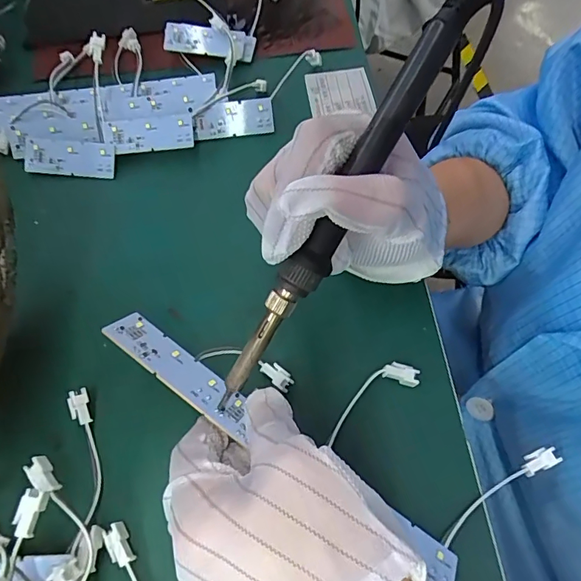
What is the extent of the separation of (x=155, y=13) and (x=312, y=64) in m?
0.15

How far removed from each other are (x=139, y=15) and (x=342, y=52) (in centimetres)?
18.1

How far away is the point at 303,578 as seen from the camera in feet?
0.46

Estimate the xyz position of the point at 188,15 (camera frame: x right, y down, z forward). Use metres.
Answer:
(-0.090, -0.242, 0.405)

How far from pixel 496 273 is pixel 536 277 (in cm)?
3.9

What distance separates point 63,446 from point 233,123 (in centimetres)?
24.6

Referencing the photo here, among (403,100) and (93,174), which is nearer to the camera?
(403,100)

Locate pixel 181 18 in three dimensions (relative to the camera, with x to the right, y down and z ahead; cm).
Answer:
(-9.6, -23.9, 40.4)

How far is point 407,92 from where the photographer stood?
0.18 metres

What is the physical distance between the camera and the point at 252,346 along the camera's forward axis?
8.02 inches

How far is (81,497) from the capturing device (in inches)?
9.02

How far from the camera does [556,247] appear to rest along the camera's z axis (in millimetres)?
259

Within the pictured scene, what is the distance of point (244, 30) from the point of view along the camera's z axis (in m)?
0.40

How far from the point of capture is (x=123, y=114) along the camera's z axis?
341 millimetres

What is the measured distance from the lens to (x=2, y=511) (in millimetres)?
231

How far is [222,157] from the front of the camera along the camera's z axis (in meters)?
0.35

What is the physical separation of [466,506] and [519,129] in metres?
0.23

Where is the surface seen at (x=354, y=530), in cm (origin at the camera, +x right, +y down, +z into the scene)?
(2.1, 7.8, 14.5)

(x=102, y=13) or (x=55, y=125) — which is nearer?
(x=55, y=125)

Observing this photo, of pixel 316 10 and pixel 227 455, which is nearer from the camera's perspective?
pixel 227 455

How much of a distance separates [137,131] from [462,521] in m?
0.32

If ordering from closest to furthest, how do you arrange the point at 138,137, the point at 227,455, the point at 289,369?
1. the point at 227,455
2. the point at 289,369
3. the point at 138,137

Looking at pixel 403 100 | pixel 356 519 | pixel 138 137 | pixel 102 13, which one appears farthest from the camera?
pixel 102 13
